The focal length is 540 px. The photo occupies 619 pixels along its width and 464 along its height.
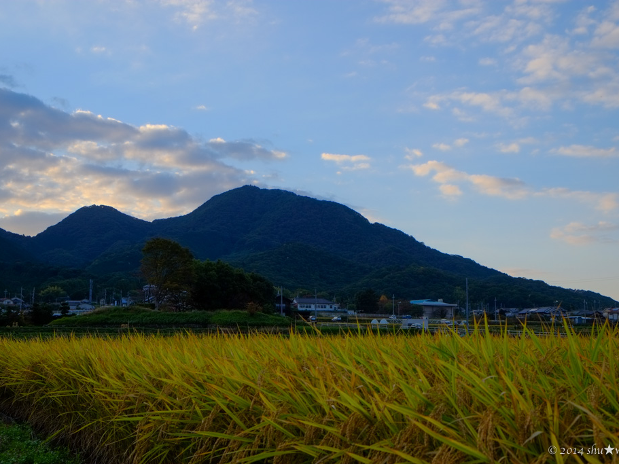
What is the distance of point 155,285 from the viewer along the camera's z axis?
51596 millimetres

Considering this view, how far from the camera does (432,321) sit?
17.4 feet

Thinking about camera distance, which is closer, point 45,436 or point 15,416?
point 45,436

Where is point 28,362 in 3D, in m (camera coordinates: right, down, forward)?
(-3.75, 1.74, 7.24)

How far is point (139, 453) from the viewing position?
12.9 feet

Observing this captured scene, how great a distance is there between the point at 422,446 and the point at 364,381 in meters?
0.90

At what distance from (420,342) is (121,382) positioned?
2582 millimetres

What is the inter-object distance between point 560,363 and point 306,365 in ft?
5.51

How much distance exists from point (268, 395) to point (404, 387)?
102 centimetres

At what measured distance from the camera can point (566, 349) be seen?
10.1 feet

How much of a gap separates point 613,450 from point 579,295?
191 feet

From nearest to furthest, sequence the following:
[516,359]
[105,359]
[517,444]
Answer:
[517,444] < [516,359] < [105,359]

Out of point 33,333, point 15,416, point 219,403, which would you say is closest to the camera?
point 219,403

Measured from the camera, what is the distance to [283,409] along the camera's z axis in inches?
122

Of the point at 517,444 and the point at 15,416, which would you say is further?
the point at 15,416

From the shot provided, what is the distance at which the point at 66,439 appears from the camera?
587 cm

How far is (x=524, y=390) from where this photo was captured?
226 centimetres

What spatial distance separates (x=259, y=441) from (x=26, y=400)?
5.36 metres

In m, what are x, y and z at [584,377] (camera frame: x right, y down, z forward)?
(1.28, 0.68, 2.54)

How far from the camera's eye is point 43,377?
6521 millimetres

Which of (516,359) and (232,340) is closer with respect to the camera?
(516,359)

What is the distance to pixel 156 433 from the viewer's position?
3911 mm

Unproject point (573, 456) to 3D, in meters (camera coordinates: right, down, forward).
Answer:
(0.95, 0.81, 1.95)
